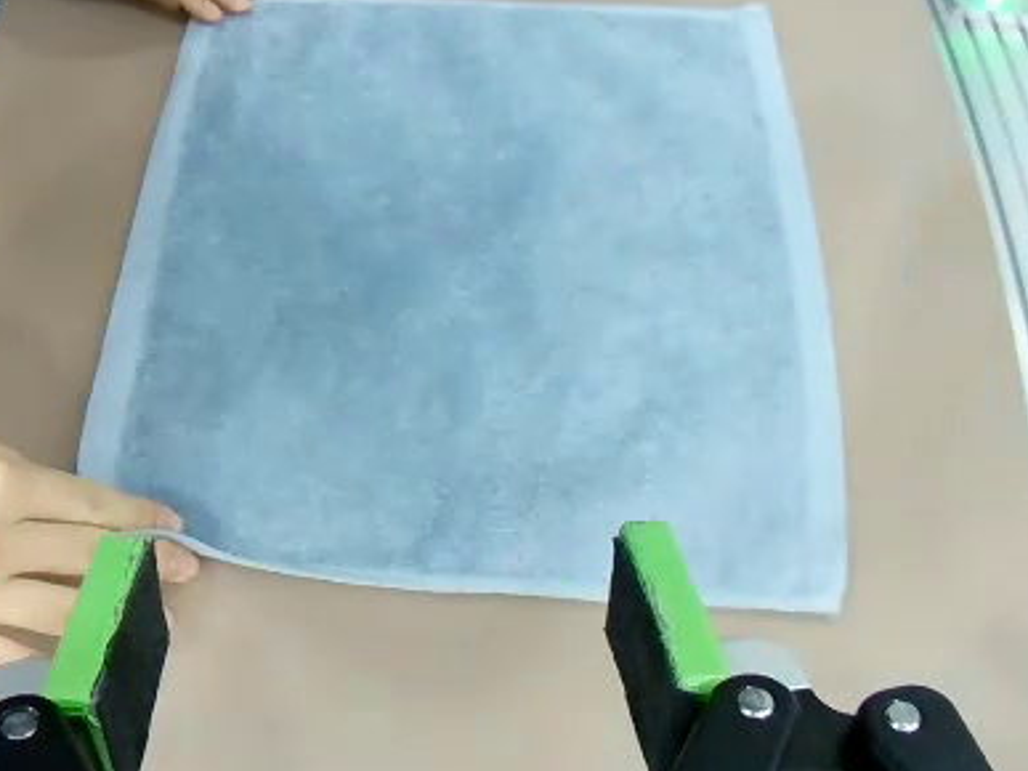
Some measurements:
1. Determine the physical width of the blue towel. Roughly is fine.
Approximately 0.35 meters
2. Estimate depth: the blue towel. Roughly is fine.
Approximately 0.46 meters
